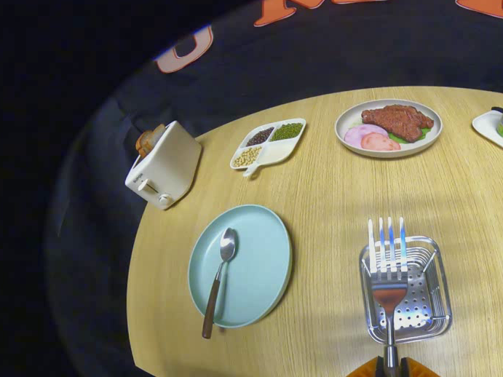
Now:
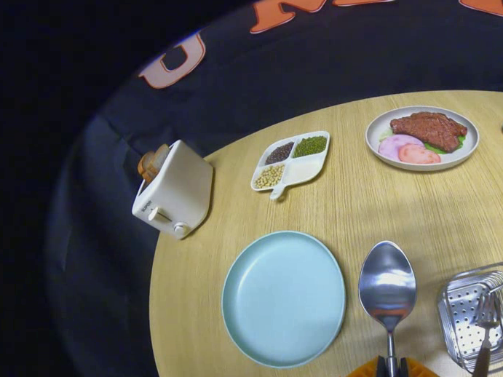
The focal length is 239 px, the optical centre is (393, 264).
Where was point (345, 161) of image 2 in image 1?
[315, 146]
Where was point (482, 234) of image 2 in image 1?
[426, 218]
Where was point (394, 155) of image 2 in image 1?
[357, 142]
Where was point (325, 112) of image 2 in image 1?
[308, 101]
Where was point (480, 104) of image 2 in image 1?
[458, 100]
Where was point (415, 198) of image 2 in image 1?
[369, 181]
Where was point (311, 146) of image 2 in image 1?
[287, 132]
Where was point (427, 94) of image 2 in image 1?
[407, 89]
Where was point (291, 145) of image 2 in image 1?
[271, 130]
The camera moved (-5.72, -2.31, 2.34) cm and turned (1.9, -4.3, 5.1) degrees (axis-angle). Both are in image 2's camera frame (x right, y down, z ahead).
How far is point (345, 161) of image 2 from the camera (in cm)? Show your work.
Match in image 1: (315, 146)
Lens distortion: too large to triangulate
Depth by eye ~ 39.3 cm
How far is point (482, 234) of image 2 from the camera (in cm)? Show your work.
Match in image 1: (426, 218)
Lens distortion: too large to triangulate
Depth by eye ~ 31.1 cm
